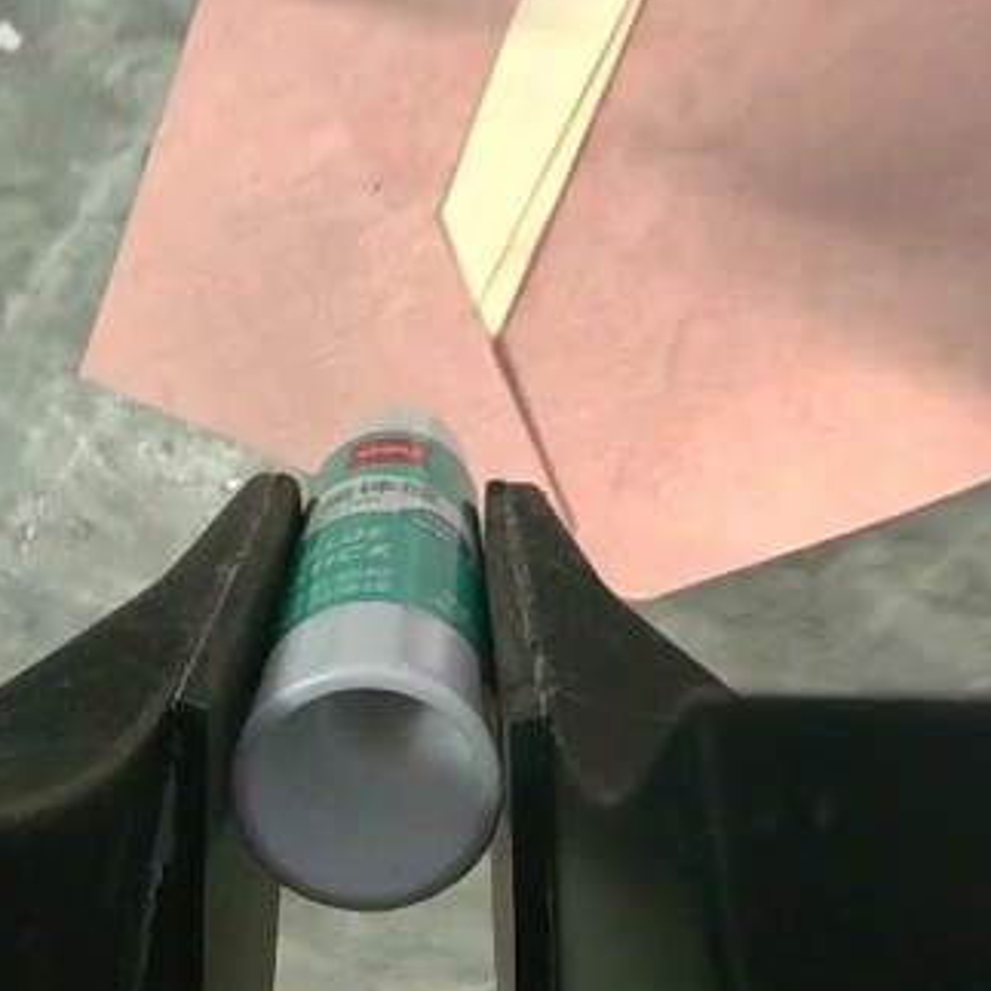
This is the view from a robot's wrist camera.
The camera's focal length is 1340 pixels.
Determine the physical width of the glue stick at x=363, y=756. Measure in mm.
16 millimetres.

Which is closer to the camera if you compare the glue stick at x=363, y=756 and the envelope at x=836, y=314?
The glue stick.

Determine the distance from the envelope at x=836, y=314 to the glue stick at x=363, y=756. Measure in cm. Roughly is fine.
17 centimetres.

